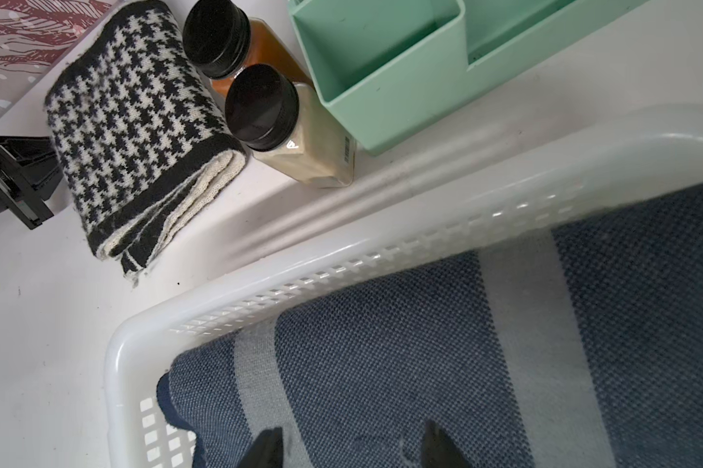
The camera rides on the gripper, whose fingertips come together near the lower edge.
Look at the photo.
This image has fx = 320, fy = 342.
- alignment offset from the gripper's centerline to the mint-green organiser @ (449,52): right 5.5 cm; up 10.5 cm
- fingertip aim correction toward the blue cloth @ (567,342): right 8.9 cm; up 0.0 cm
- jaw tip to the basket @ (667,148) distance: 14.9 cm
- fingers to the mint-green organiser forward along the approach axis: 14.9 cm
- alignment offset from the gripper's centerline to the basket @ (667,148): right 11.6 cm; up 6.9 cm
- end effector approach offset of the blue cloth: 4.3 cm
